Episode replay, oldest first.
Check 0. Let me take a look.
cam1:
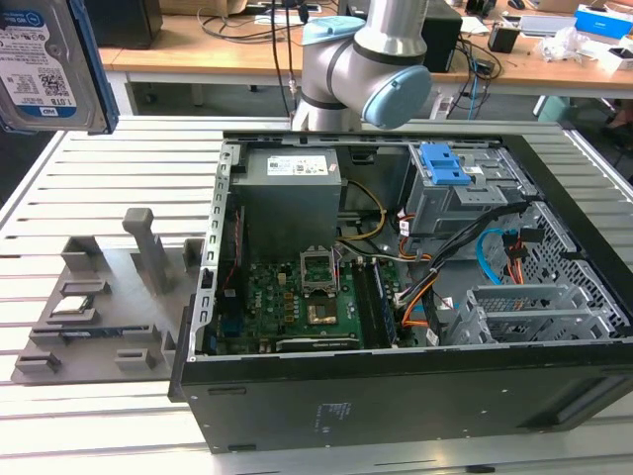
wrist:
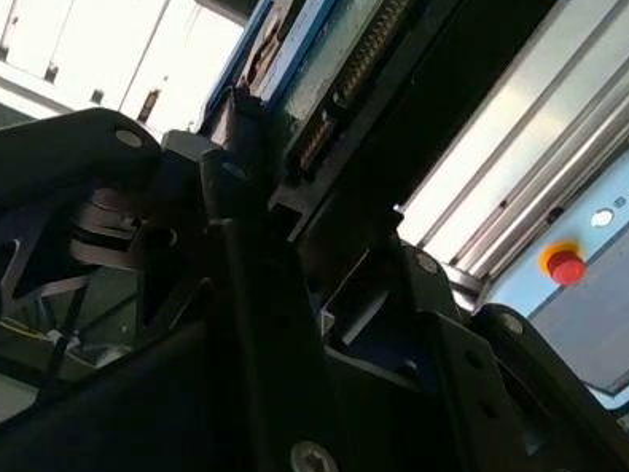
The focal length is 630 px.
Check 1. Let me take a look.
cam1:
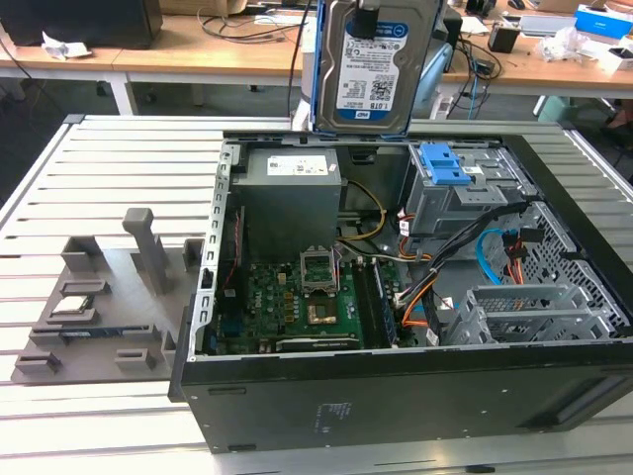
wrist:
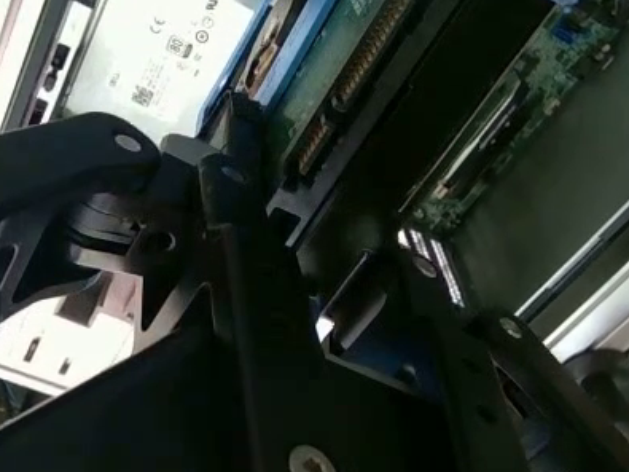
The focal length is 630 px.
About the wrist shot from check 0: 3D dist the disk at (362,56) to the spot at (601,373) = 64.8 cm
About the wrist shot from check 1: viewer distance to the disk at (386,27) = 11.1 cm
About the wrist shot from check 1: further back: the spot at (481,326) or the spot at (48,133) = the spot at (481,326)
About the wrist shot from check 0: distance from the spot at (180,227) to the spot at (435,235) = 50.8 cm
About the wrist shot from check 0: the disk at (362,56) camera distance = 11.4 cm
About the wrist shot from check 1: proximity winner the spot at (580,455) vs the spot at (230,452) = the spot at (230,452)
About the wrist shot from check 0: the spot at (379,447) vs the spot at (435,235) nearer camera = the spot at (379,447)
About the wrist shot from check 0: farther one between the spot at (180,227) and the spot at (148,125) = the spot at (148,125)
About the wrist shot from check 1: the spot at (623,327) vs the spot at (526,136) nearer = the spot at (526,136)
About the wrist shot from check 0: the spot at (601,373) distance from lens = 67.3 cm
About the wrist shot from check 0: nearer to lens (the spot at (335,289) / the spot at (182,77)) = the spot at (335,289)
